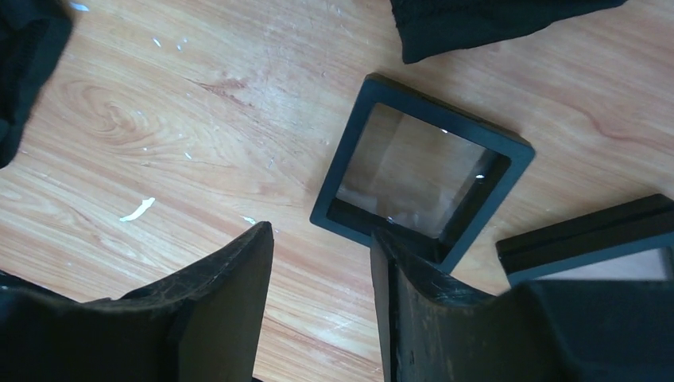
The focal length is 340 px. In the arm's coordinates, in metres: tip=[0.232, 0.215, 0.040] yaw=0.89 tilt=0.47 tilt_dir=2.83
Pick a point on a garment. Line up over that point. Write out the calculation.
Garment: pixel (443, 25)
Going straight down, the gripper lands at: (327, 211)
Offset right in the image ≈ 0.042 m
Offset up in the image ≈ 0.080 m
Image right, in the arm's axes = (cos(yaw), sin(yaw)) = (cos(0.89), sin(0.89)) = (0.629, 0.777)
Image up, in the arm's axes = (-sin(yaw), cos(yaw)) = (-0.777, 0.629)
Move = offset right × image right + offset up × image up = 0.042 × (0.629, 0.777) + 0.080 × (-0.777, 0.629) = (-0.036, 0.083) m
Target = tip + move = (0.232, 0.215) + (-0.036, 0.083) = (0.196, 0.298) m
Length of the move = √((-0.036)² + 0.083²) = 0.090 m
Lined up before the move (within 0.02 m)? 0.090 ≥ 0.02, so no
